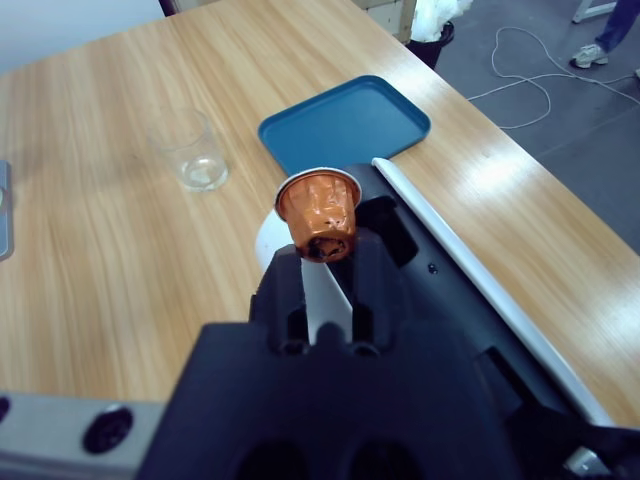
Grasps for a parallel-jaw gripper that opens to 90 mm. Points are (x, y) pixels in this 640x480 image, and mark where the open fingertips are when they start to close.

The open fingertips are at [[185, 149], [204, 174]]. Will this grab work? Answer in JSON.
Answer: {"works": true}

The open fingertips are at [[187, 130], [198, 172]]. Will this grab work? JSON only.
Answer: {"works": false, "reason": "too_narrow"}

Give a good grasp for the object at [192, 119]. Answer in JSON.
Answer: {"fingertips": [[162, 163], [219, 138]]}

